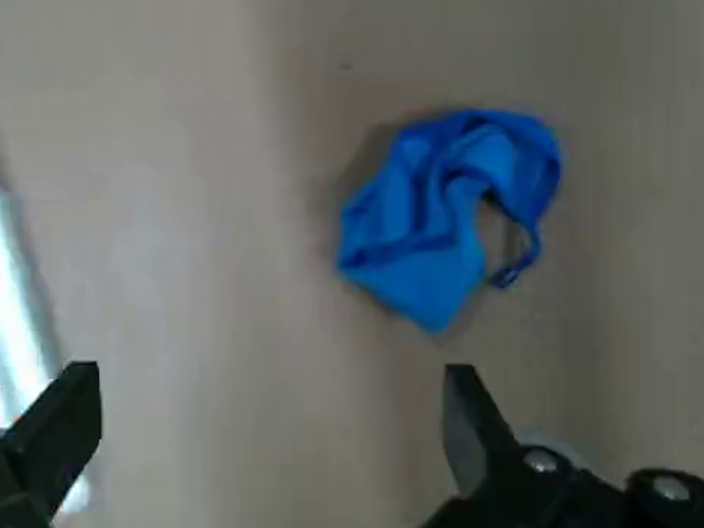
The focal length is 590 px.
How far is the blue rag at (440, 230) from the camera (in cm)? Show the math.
Actual size ≈ 15.0 cm
Opposite edges: (386, 303), (526, 116)
Size in the image = √((526 - 386)² + (303 - 116)²) = 234 px
Depth = focal length · actual size / size in the image = 590 · 15.0 / 234 = 37.8 cm
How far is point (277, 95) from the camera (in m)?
0.38
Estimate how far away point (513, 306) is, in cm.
41.6
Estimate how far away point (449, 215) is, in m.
0.36
